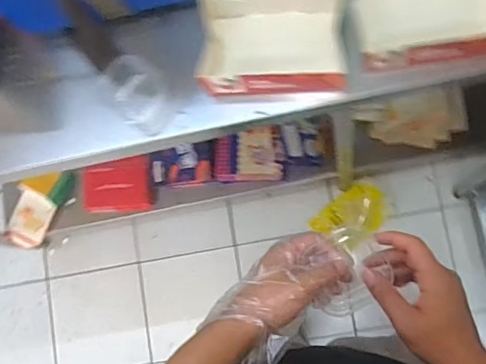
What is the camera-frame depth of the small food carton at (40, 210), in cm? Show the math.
Opposite edges: (50, 173), (27, 248)
True size across the line of sight ≈ 22.2 cm
Size in the image = √((50 − 27)² + (248 − 173)²) = 78 px
Focal length ≈ 490 px
Distance from the camera = focal length × true size / size in the image = 490 × 22.2 / 78 = 139.5 cm
